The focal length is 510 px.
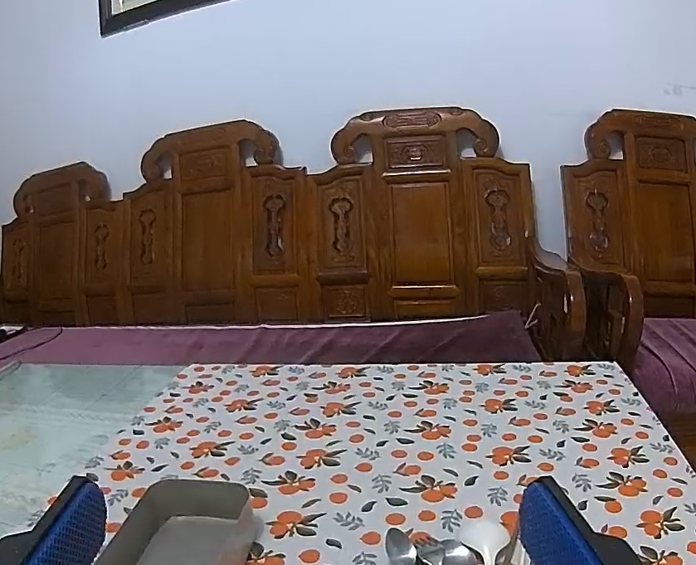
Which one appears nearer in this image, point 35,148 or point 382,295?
point 382,295

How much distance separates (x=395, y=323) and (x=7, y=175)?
1830mm

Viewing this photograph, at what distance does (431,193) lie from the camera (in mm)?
1561

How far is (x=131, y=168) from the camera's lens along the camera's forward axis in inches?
70.50

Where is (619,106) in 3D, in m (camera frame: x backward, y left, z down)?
(-1.431, -0.884, -0.592)

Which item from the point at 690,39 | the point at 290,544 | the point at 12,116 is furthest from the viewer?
the point at 12,116

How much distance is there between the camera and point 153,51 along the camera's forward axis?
5.497ft

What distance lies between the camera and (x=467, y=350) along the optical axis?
1.270 meters

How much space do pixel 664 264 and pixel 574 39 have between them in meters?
0.770

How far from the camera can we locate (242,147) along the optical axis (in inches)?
65.92

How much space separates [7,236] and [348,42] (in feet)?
5.336

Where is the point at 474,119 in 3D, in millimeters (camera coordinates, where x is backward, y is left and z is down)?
(-1510, -398, -512)

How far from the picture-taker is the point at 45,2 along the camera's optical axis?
5.560 feet

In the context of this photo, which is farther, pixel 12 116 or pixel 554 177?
pixel 12 116

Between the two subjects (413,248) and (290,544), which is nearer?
(290,544)

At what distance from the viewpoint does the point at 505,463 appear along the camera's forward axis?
598 millimetres

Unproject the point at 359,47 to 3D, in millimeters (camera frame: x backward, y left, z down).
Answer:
(-1557, -48, -774)

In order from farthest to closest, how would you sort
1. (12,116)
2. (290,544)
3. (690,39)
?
(12,116) → (690,39) → (290,544)

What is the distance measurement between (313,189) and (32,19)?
5.036 ft

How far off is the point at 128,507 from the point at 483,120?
1418mm

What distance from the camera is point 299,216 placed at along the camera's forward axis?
64.59 inches

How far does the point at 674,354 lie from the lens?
3.447ft

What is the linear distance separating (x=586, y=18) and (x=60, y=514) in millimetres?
1812
